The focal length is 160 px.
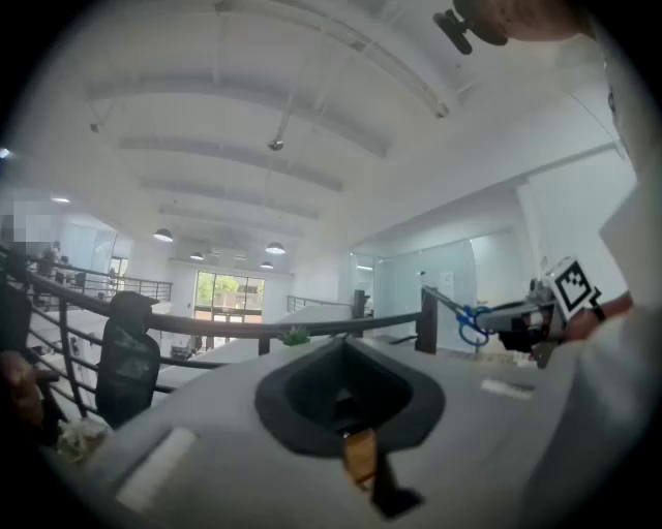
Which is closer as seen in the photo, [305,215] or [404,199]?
[404,199]

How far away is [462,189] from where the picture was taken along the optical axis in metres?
1.394

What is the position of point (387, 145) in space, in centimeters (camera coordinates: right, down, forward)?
(87.0, -207.2, 233.4)

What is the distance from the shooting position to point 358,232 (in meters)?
2.880

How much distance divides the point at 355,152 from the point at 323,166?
0.758 metres

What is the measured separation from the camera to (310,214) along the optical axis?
447.9 centimetres

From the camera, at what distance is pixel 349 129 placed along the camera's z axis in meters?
2.053

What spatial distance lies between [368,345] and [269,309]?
6.211m

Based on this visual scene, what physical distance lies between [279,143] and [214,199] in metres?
3.182

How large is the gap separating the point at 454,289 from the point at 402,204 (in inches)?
95.63

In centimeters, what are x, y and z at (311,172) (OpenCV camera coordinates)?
(-57.6, -196.3, 312.4)

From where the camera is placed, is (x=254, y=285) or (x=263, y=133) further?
(x=254, y=285)

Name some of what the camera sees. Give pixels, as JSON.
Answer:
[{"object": "scissors", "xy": [472, 320]}]

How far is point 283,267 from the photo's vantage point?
590.7 centimetres

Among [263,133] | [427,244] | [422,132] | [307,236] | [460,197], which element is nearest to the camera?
[460,197]

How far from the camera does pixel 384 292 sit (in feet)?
15.167

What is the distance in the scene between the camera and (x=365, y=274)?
459.0 cm

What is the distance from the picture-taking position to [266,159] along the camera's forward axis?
2721mm
